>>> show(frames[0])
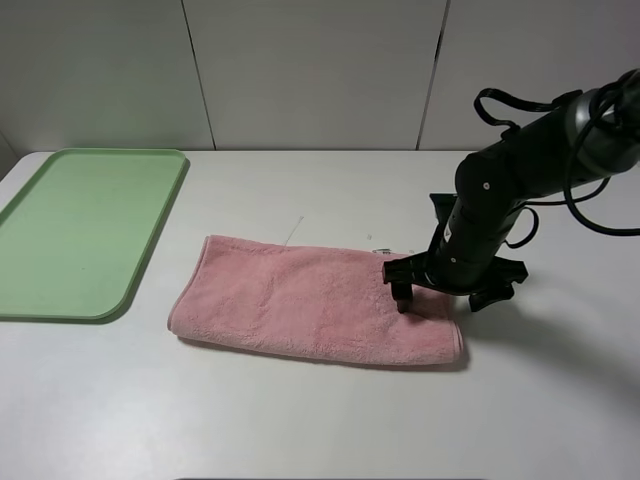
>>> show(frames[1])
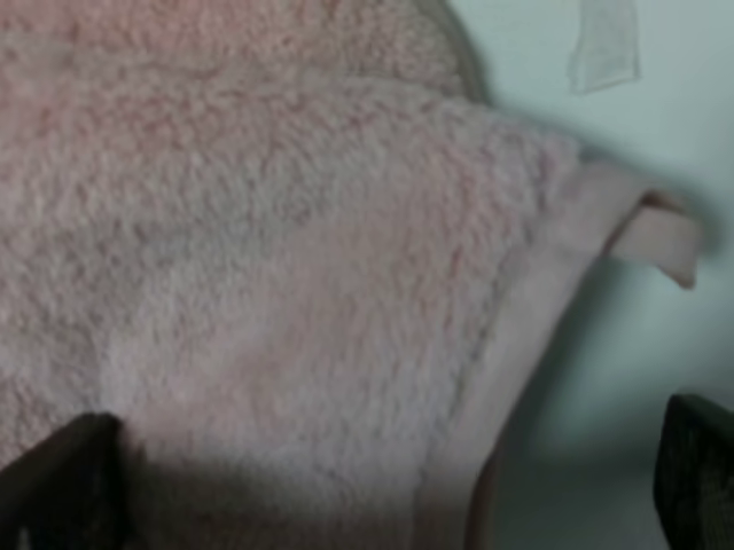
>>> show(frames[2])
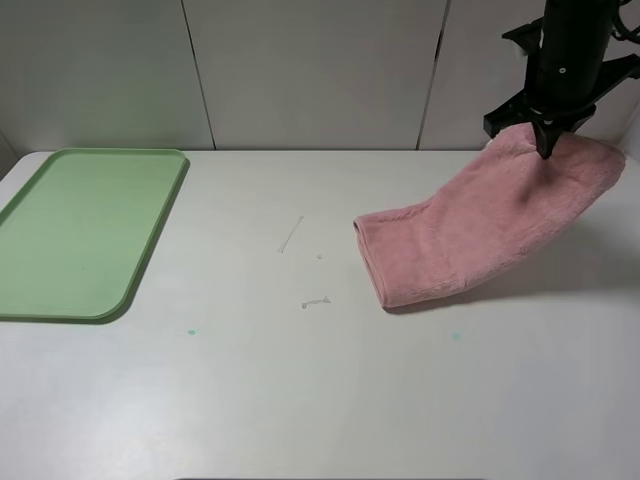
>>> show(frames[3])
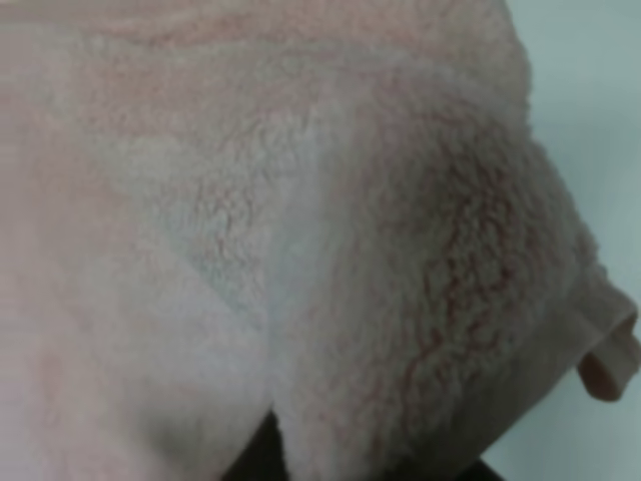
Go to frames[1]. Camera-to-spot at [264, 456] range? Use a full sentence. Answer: From where the picture was taken, the spot at [264, 456] is about 10.6cm away.
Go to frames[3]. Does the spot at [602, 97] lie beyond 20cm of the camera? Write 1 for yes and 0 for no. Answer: 1
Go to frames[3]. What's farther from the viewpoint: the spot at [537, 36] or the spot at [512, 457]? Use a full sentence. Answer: Measured from the camera, the farther of the spot at [537, 36] and the spot at [512, 457] is the spot at [512, 457].
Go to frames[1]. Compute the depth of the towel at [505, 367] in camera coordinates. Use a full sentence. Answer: The distance between the lens and the towel at [505, 367] is 10.3cm.
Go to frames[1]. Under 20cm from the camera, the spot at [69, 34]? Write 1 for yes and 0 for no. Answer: 1
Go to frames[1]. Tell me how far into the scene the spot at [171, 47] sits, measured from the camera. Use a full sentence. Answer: Along the camera's viewing axis, the spot at [171, 47] is 11.3cm out.
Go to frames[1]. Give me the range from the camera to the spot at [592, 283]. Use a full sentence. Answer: The spot at [592, 283] has a depth from the camera of 12.1cm.
